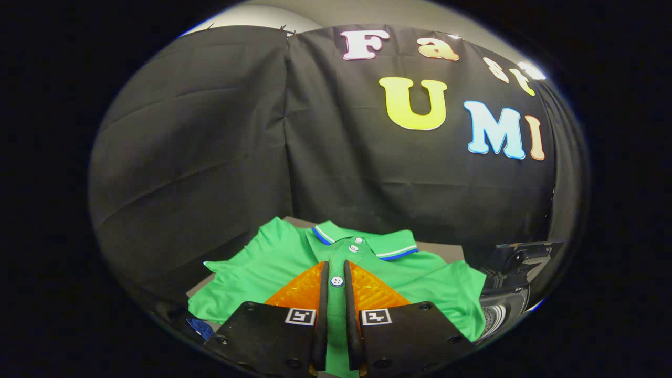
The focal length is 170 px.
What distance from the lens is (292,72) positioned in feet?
2.068

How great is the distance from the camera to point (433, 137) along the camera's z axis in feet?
2.180

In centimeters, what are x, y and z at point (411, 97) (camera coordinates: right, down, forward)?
(33.3, -53.1, 62.6)

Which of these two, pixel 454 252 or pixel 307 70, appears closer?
pixel 454 252

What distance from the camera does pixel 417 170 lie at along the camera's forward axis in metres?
0.735

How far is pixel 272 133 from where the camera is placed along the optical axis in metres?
0.709

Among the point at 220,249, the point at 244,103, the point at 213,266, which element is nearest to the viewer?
the point at 213,266

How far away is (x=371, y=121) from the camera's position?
2.323 ft

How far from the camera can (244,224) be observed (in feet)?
2.316

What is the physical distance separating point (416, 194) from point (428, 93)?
583 mm

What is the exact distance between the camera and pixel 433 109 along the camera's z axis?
0.620 metres

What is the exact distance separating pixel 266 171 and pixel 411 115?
28.96 inches

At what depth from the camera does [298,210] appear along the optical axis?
92.3cm

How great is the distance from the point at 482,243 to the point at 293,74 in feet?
4.868

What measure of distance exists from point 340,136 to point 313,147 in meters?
0.141

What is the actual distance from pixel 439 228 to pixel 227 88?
126.5 cm

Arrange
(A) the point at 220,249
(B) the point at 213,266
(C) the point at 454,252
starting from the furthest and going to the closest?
(A) the point at 220,249, (C) the point at 454,252, (B) the point at 213,266

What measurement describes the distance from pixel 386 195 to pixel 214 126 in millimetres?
850

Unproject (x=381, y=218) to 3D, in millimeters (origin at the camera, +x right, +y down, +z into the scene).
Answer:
(211, 133, 869)

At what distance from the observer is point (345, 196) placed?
861mm

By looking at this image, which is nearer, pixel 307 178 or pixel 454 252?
pixel 454 252

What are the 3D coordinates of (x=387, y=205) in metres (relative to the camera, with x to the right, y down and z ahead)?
(0.231, 0.049, 0.834)

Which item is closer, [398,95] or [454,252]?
[454,252]
